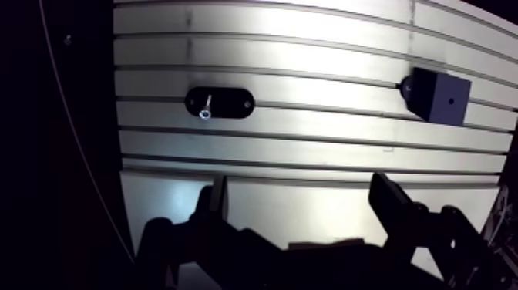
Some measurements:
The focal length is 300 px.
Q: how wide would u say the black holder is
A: 4.6 cm.
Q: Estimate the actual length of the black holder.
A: 10.4 cm.
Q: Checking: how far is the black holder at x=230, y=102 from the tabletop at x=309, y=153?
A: 15.2 cm.
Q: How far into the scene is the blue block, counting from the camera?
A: 36.1 cm.
